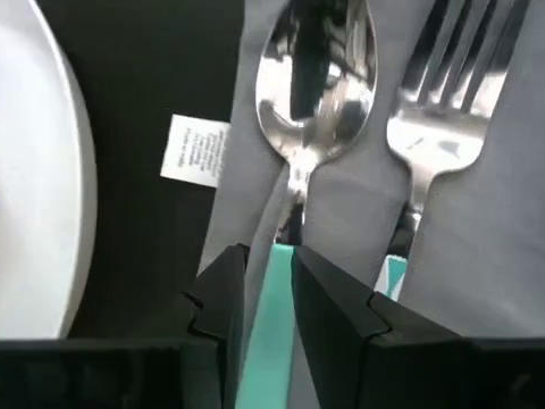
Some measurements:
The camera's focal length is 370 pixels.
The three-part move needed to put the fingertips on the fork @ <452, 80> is 2.1 in right, 2.0 in up and 0.8 in forward.
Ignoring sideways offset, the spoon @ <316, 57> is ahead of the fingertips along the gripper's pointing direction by 1.4 in.
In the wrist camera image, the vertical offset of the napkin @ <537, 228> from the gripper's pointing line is 0.5 in up.
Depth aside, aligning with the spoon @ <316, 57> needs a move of 0.6 in right and 2.3 in up.
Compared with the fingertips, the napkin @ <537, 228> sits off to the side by 3.0 in right.
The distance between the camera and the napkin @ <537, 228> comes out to 4.2 in.
